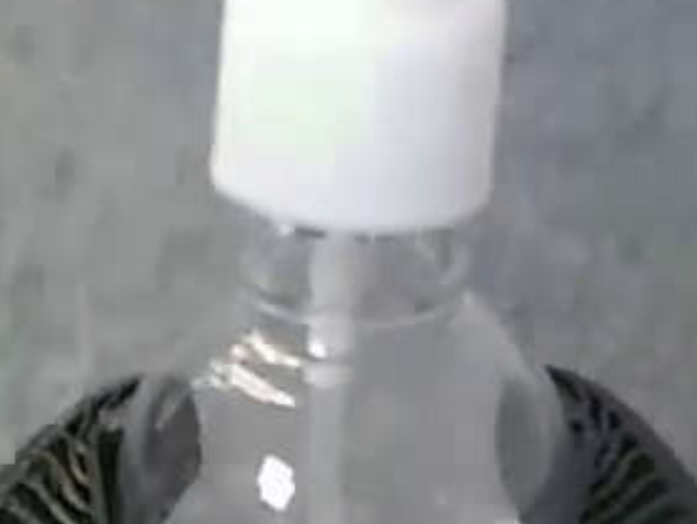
**How far away from the viewer does the point at 645,452 sit, in cm?**
Roughly 11.0 cm.

**From where the camera is, is the held bottle at pixel 326,360 the more distant one compared to the point at 131,290? (yes/no)**
No.

**I want the one farther from the camera, the point at 418,442 or the point at 548,313.**
Farther: the point at 548,313

**10 cm — is the point at 141,66 closer than that to the camera? (yes/no)**
No.

**What depth does the camera see the point at 375,175 at, in cm?**
About 9.6 cm.

